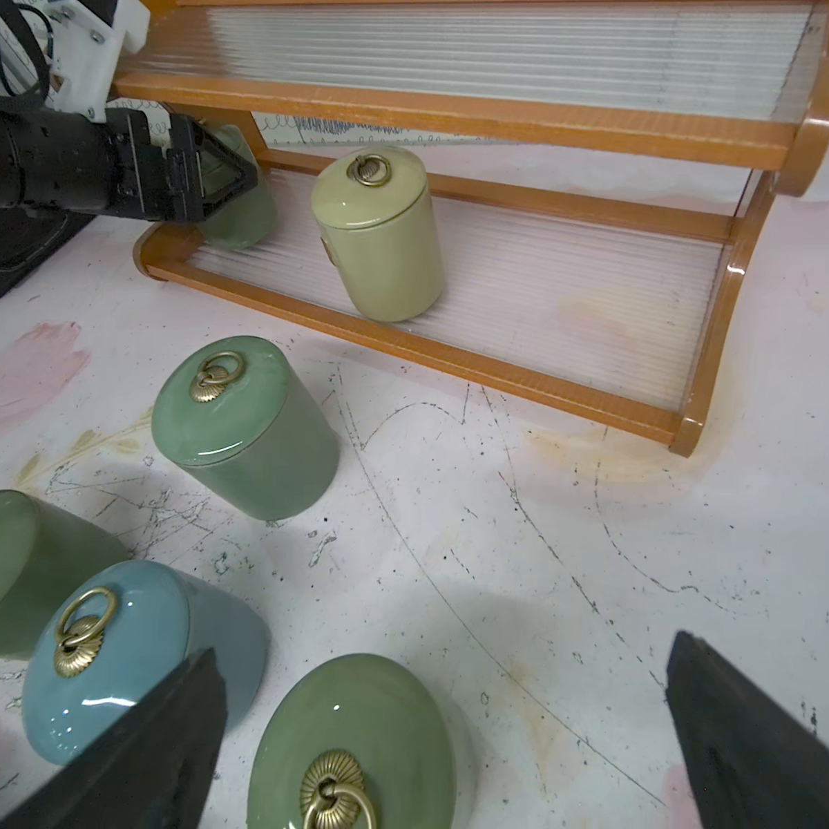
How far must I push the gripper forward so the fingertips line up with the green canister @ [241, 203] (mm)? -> Approx. 375 millimetres.
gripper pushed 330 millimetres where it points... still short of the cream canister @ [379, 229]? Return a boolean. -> False
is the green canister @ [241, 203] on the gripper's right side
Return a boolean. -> False
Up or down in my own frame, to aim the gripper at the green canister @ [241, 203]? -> Up.
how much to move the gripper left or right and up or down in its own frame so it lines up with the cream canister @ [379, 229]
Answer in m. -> Left by 0.042 metres / up by 0.050 metres.
